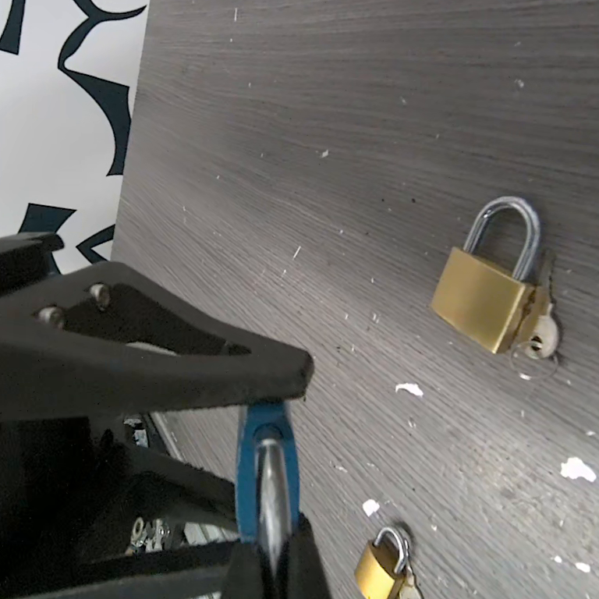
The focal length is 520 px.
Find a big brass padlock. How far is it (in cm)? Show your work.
Position in the image: (490, 303)
Opposite edges: (464, 333), (539, 223)
Apparent span = √((539 - 464)² + (333 - 223)²) = 133 px
True span ≈ 4.7 cm
Distance from the camera = focal length · true span / apparent span = 520 · 4.7 / 133 = 18.4 cm
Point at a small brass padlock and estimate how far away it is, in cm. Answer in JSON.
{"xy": [387, 553], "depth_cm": 23.8}
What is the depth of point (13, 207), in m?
0.673
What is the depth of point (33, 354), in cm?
11.1
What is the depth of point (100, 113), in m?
0.687
